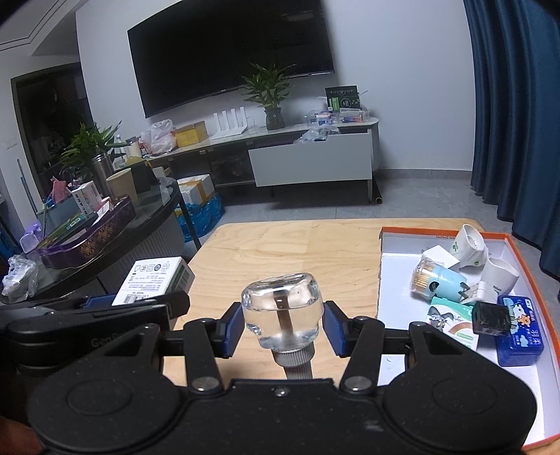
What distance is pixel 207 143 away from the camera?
1.456m

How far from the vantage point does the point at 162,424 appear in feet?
0.130

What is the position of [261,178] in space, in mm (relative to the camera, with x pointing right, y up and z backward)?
(-104, 347, -1309)

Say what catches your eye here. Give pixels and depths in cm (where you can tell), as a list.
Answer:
- grey screw cap (295, 355): 11.7 cm
- blue box (519, 324)
- blue toothpick holder (439, 282): 27.7 cm
- orange-rimmed white tray (396, 258): 38.9 cm
- black cube (490, 318): 20.1 cm

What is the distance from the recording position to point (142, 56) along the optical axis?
4.333ft

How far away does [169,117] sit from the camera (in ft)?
5.425

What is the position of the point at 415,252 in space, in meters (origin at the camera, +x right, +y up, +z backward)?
(0.215, -0.010, -0.382)

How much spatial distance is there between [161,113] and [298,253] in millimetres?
1826

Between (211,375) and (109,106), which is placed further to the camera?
(109,106)

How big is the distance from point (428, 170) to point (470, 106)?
0.553m

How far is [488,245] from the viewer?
0.323 meters

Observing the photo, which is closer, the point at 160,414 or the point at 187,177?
the point at 160,414

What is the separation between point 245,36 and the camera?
3.875ft

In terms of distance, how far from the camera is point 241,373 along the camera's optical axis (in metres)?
0.276

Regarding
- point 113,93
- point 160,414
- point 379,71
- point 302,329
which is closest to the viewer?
point 160,414

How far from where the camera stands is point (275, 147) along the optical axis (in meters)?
1.199

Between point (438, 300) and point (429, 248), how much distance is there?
0.131 metres

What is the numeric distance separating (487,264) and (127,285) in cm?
39.8
